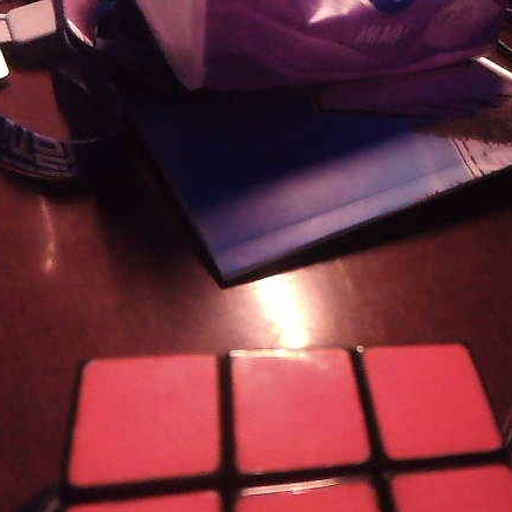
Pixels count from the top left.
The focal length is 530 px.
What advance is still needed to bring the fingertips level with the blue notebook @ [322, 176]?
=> 11.6 cm
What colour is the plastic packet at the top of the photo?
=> The plastic packet is purple.
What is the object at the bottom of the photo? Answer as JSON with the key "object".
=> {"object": "puzzle cube"}
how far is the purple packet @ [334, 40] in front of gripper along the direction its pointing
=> 13.6 cm
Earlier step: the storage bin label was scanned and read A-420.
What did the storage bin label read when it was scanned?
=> It read A-420.
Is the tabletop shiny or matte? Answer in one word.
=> Shiny
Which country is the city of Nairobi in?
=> Nairobi is in Kenya.
